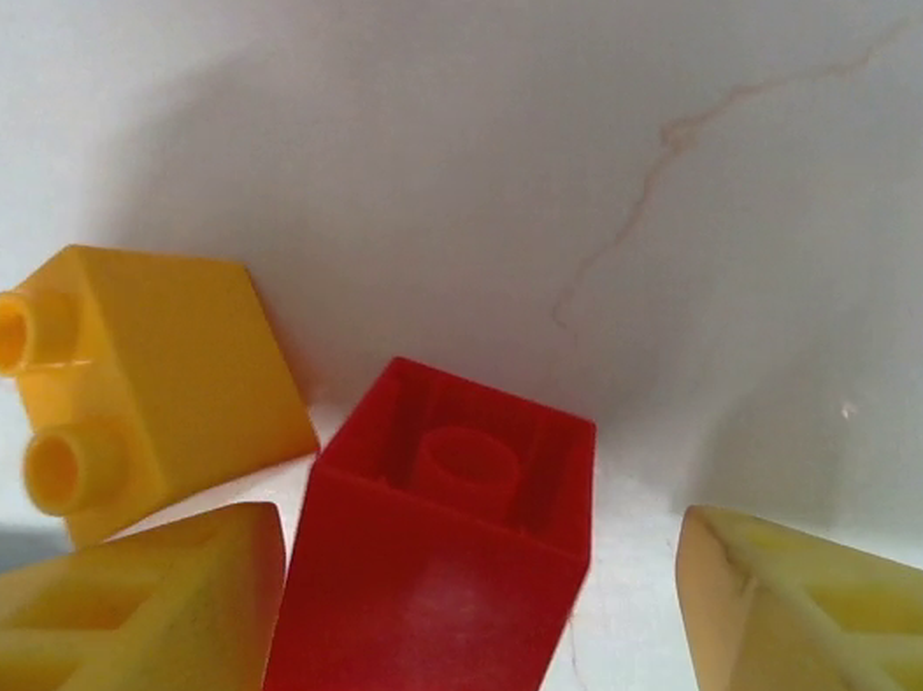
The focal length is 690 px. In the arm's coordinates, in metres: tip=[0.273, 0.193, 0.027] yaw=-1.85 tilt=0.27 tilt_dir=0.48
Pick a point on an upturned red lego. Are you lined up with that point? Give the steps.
Upturned red lego: at (441, 530)
Where the gripper would land: (482, 539)
Error right in the picture ≈ -0.002 m
Error up in the picture ≈ 0.013 m
Picture right, in the arm's axes = (cos(yaw), sin(yaw)) = (cos(-1.85), sin(-1.85)) = (-0.276, -0.961)
Picture up, in the arm's axes = (-sin(yaw), cos(yaw)) = (0.961, -0.276)
Move = error right × picture right + error up × picture up = -0.002 × (-0.276, -0.961) + 0.013 × (0.961, -0.276) = (0.013, -0.002) m
Goal = tip + move = (0.273, 0.193) + (0.013, -0.002) = (0.286, 0.191) m
Length of the move = √(0.013² + (-0.002)²) = 0.013 m
Lined up (within 0.02 m)? 0.013 < 0.02, so yes
